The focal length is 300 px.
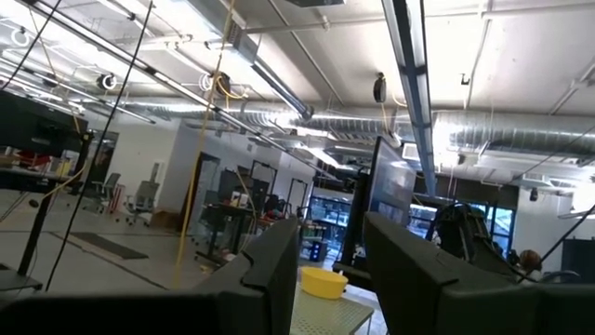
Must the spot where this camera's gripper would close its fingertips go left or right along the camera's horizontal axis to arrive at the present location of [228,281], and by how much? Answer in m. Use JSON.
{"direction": "left", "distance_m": 0.025}

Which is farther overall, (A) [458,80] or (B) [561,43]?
(A) [458,80]

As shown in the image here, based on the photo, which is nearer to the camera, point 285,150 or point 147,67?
point 147,67

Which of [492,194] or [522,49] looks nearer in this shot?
[522,49]

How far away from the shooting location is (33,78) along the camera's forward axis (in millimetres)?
4442

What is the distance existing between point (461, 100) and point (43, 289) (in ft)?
14.893

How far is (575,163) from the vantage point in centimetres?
369.8

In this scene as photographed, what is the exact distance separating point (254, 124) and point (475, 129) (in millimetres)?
3212

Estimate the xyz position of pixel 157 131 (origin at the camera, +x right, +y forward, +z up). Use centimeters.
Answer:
(-262.8, 553.7, 71.7)

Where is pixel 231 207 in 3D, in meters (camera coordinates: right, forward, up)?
(-1.006, 4.462, -0.553)

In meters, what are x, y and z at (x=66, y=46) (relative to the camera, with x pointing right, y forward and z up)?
(-3.231, 4.122, 1.722)

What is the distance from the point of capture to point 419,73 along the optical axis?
2170mm

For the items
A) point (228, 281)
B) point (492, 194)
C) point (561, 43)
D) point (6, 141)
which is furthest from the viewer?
point (492, 194)

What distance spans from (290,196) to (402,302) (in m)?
5.178

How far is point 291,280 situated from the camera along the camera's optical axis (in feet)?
0.285

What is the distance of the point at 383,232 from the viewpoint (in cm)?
8.7

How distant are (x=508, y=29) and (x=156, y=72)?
13.428 feet

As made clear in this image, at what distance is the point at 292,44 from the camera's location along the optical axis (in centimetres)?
334.1

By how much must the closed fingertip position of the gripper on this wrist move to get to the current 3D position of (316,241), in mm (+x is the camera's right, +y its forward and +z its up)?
(265, 4868, -1151)

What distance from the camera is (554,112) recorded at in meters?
3.306

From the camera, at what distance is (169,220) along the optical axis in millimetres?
5448

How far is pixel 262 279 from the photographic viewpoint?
62mm

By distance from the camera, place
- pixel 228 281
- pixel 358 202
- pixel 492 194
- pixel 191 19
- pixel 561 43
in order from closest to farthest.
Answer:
1. pixel 228 281
2. pixel 358 202
3. pixel 561 43
4. pixel 191 19
5. pixel 492 194

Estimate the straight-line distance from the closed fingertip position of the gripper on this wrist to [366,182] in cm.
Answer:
108.6

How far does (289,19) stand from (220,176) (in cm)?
278.0

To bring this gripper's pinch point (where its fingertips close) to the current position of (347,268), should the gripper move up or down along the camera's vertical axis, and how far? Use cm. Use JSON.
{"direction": "down", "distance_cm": 35.1}

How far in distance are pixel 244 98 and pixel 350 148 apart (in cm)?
195.3
